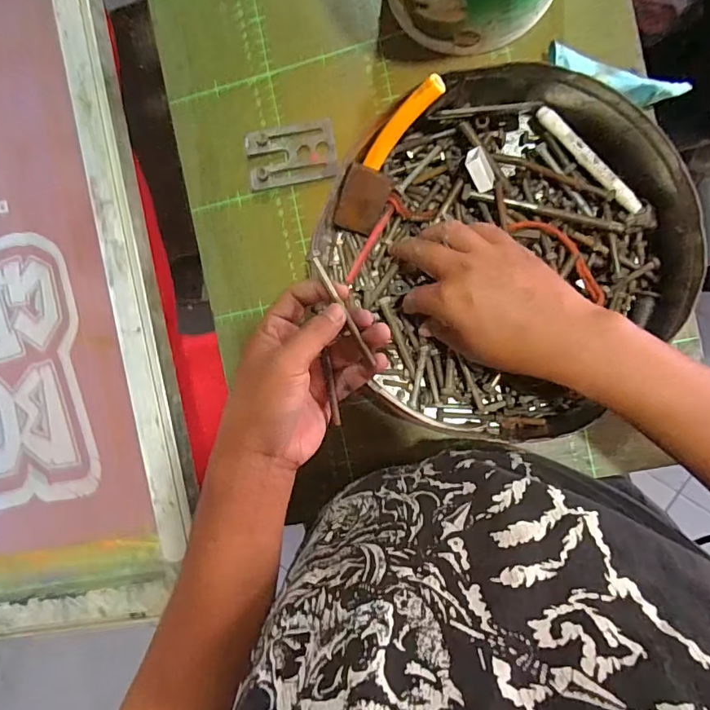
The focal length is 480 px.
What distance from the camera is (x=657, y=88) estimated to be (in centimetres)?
37.2

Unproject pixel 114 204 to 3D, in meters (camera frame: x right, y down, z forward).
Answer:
(-0.212, -0.133, 0.427)

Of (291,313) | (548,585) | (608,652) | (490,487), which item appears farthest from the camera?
(291,313)

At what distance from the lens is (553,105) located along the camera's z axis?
1.243ft

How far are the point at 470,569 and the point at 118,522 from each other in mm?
368

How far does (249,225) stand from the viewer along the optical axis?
1.455 ft

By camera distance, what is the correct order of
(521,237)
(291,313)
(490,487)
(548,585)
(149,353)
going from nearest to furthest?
(548,585), (490,487), (291,313), (521,237), (149,353)

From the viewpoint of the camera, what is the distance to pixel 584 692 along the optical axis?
172 millimetres

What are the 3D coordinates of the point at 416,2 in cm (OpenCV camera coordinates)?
(4.5, -26.2, 36.6)

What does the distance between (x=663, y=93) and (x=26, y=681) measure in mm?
2270

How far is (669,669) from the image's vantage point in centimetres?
17.2

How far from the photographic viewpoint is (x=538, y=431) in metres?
0.388

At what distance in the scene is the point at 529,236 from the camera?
378 mm

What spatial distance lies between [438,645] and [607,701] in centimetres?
6.4

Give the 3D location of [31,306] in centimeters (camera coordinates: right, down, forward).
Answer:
(-31.5, -4.7, 46.8)

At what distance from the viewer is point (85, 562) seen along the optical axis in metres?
0.466

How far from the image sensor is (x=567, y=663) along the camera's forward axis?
18.4 cm

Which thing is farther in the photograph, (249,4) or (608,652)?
(249,4)

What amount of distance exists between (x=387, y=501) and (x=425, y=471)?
0.037 metres

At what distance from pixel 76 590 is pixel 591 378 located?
1.567ft

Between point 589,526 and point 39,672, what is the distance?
2109mm

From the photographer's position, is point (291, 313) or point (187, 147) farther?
point (187, 147)

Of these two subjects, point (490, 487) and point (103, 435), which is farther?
point (103, 435)
